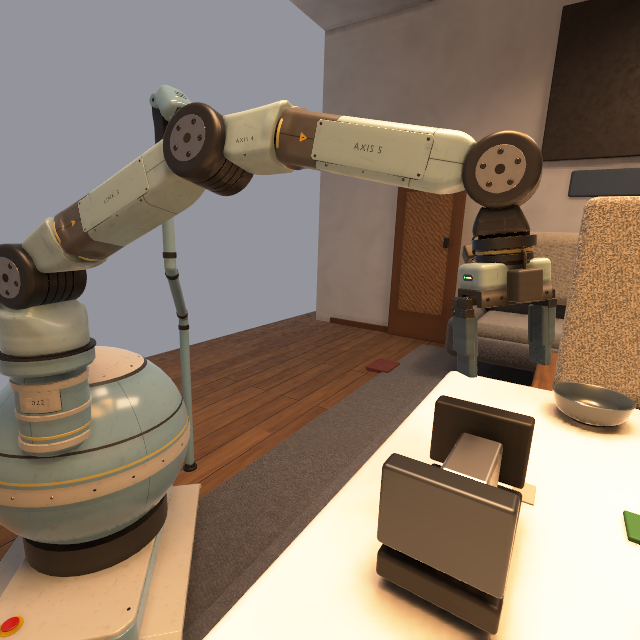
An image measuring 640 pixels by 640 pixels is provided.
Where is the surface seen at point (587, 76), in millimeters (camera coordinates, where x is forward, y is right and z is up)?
(3117, 2155, 1962)

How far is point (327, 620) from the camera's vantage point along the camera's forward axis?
375 millimetres

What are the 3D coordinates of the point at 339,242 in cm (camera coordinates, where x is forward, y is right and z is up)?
(466.2, 23.5, 93.4)

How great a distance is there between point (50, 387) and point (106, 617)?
56.8cm

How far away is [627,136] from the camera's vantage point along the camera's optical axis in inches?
120.05

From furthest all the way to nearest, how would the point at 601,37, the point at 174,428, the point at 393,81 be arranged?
the point at 393,81
the point at 601,37
the point at 174,428

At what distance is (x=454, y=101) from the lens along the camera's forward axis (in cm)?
373.6

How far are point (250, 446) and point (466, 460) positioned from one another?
1.761m

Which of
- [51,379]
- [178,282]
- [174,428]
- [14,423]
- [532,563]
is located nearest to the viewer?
[532,563]

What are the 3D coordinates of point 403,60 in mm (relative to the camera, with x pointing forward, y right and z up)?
(3922, 846, 2630)

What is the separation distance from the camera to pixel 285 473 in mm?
1782

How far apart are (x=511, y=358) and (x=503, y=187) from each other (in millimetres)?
2543

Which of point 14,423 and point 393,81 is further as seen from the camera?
point 393,81

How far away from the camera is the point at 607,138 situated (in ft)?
10.223

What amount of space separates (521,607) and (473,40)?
444.4 cm

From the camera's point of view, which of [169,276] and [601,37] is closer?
[169,276]

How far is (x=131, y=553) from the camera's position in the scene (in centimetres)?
107.7

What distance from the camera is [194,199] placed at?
68.7 cm

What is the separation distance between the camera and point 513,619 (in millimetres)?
383

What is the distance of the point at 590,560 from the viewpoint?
0.457m

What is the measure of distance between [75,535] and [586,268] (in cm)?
139.0

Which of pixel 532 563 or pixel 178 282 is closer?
pixel 532 563

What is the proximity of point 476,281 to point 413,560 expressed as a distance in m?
0.305
